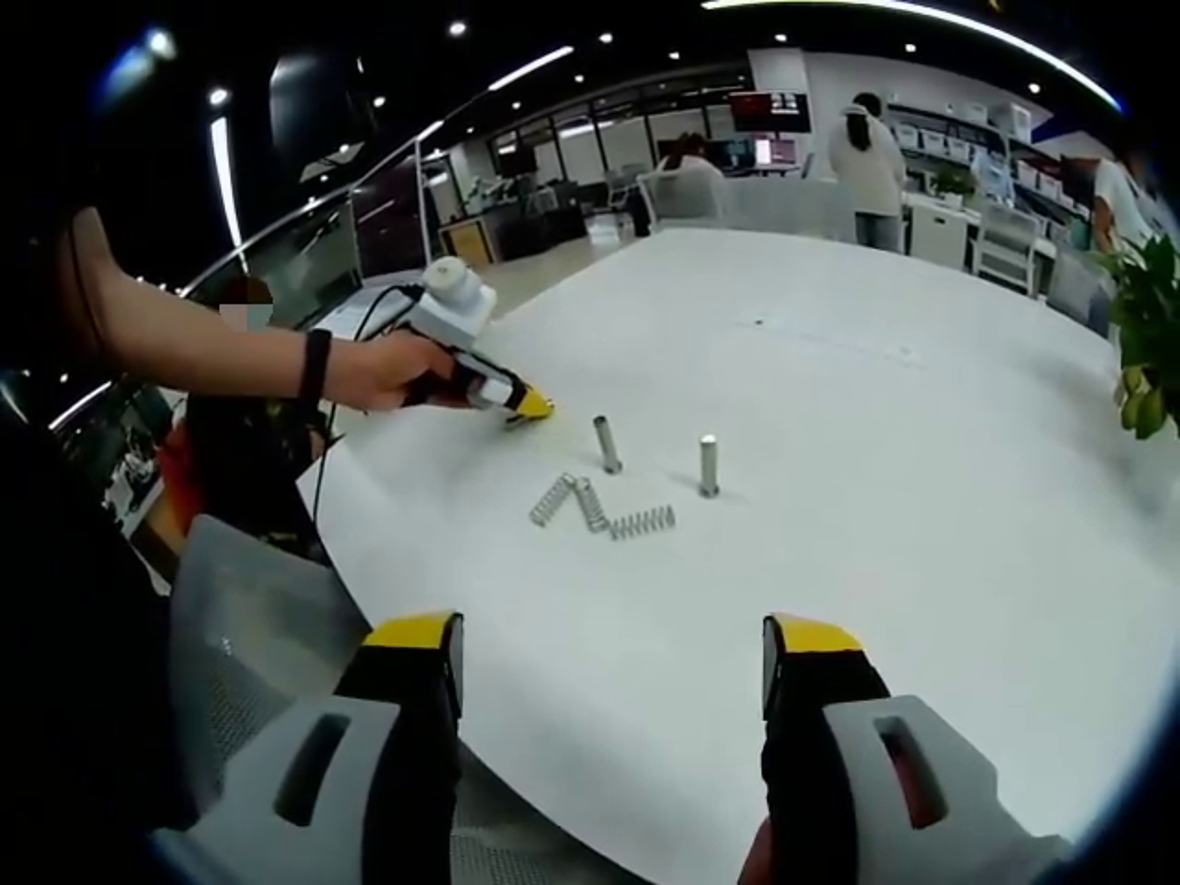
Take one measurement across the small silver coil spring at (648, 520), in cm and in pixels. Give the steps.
True size ≈ 5.1 cm
Endpoints: (611, 529), (674, 515)
Size in pixels = √((674 - 611)² + (529 - 515)²) = 65 px
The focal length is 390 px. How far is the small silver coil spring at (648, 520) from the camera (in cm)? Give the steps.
Depth = focal length · true size / size in pixels = 390 · 5.1 / 65 = 30.6 cm
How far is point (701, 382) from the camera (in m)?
0.43
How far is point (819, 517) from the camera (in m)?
0.27
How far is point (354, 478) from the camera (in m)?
0.44
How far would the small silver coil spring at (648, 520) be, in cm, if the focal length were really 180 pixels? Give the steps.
Depth = focal length · true size / size in pixels = 180 · 5.1 / 65 = 14.1 cm
